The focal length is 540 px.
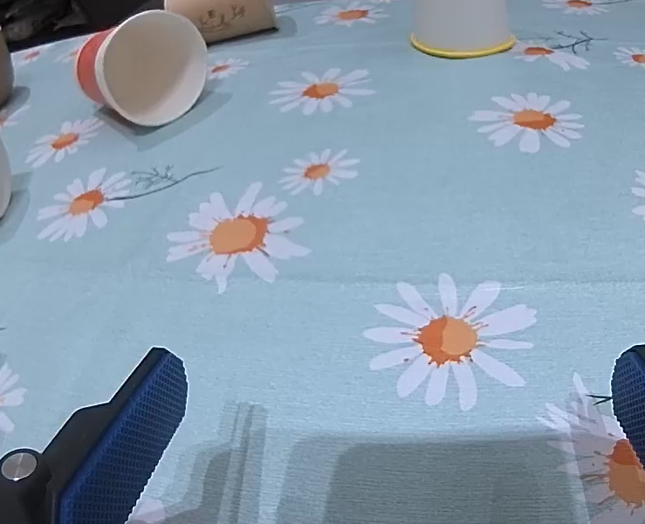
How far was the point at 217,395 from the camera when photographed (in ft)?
0.561

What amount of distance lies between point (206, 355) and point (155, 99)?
0.202 metres

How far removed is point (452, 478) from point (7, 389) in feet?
0.552

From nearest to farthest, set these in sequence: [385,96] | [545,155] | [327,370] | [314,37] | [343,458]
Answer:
[343,458] → [327,370] → [545,155] → [385,96] → [314,37]

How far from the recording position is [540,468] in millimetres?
132

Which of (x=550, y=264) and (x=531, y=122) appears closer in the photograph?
(x=550, y=264)

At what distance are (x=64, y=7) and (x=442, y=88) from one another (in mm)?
898

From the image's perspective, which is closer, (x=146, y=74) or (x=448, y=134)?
(x=448, y=134)

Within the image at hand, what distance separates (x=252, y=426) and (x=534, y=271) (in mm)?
112

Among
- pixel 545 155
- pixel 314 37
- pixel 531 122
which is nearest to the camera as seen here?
pixel 545 155

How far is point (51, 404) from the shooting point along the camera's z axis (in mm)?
177

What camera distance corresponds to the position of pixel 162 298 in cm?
21.0

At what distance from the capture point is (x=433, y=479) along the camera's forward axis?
0.137 metres

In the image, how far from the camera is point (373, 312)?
0.186m

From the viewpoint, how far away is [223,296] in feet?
0.671

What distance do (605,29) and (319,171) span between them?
0.879ft

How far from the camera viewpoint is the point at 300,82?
0.339 meters

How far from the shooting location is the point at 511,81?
294mm

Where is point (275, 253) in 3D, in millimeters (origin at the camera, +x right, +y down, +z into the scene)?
(-19, -3, 218)

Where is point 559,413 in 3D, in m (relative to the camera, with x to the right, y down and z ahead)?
(0.068, 0.046, 0.142)

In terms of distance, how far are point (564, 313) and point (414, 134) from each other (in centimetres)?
13.3

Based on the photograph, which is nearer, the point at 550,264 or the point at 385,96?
the point at 550,264

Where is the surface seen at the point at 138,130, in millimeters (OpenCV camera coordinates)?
(-122, -82, 328)
